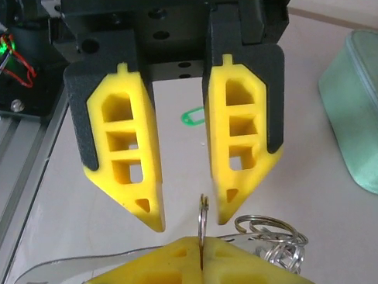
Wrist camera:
**Question:** Is the spot at (159, 100) nearer the camera than the spot at (254, 13), or is it the reverse? Answer in JSON.
**Answer:** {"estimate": "spot at (254, 13)"}

**Question:** Of the spot at (100, 249) and the green key located at (192, 116), which is a longer way from the camera? Answer in JSON.
**Answer:** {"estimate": "green key located at (192, 116)"}

**Question:** What's the range from the camera to the spot at (95, 177) in m? Answer in JSON.
**Answer:** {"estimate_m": 0.113}

**Question:** For this photo, is the spot at (120, 239) or the spot at (128, 202) closer to the camera? Answer in JSON.
**Answer:** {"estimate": "spot at (128, 202)"}

